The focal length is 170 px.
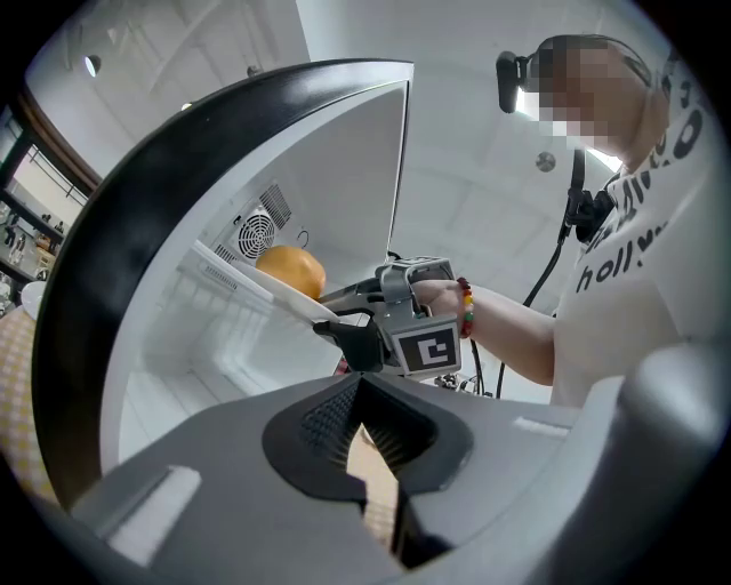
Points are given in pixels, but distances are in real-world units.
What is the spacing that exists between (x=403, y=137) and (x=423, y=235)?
3.924 meters

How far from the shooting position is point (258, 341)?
14.61 inches

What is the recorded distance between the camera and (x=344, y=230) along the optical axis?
381mm

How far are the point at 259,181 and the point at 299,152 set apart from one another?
0.268 ft

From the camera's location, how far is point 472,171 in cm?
208.5

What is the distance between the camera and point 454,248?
141.52 inches

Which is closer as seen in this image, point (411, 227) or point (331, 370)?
point (331, 370)

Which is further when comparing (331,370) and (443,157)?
(443,157)

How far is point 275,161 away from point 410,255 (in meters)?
4.551

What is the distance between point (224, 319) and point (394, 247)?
4559 millimetres

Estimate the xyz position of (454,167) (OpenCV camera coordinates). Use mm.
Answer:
(1404, -1933, 2169)

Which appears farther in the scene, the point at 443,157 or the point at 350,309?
the point at 443,157

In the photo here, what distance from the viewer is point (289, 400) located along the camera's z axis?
2.77 inches

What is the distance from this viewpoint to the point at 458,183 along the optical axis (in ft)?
7.761

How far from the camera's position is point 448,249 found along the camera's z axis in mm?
3720

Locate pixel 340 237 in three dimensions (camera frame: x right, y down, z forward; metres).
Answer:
(-0.057, -0.133, 0.411)

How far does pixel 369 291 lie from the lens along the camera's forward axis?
212 millimetres
